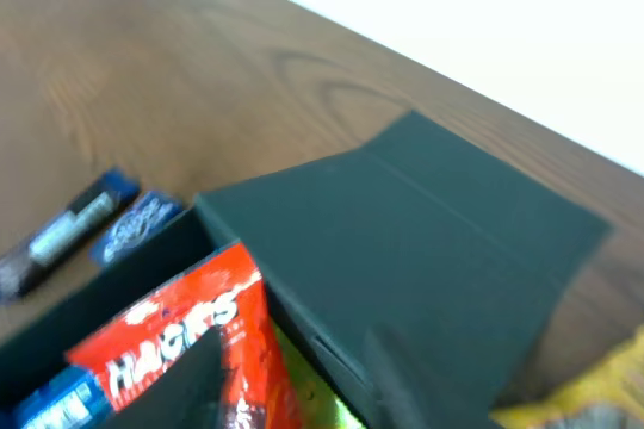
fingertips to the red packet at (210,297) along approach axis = 107 millimetres
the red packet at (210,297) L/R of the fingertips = left
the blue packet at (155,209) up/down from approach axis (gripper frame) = 62 millimetres down
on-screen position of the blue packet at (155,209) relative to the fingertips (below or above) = above
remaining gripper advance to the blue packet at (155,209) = 227 millimetres
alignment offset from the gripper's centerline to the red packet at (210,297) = 47 millimetres left, 63 millimetres down
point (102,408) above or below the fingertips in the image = below
